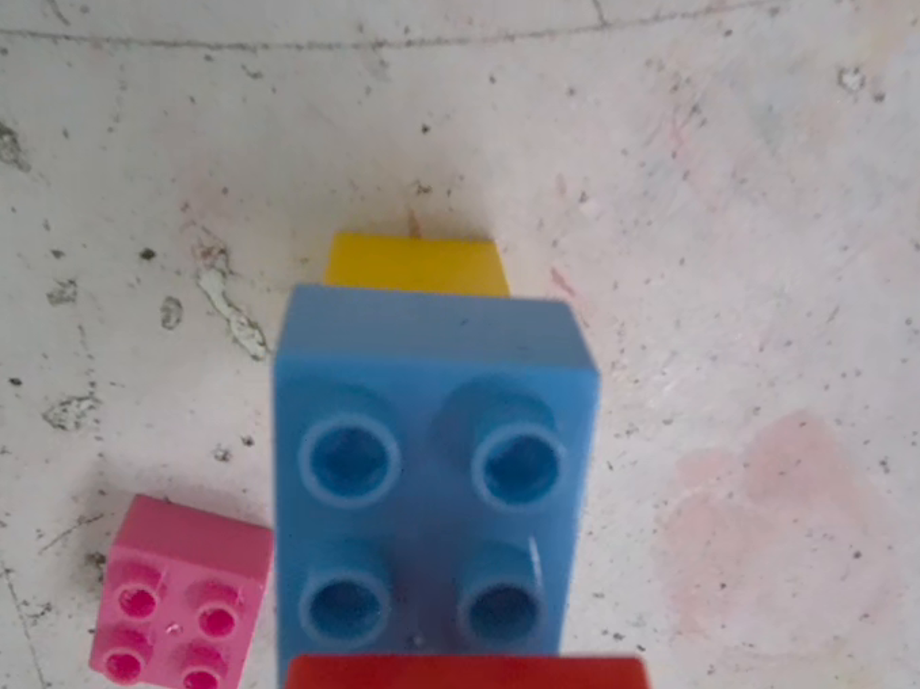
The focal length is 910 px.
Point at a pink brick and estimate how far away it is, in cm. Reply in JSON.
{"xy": [189, 562], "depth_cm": 18.5}
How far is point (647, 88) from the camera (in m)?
0.167
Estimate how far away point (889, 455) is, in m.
0.206
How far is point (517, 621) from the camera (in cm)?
9.6
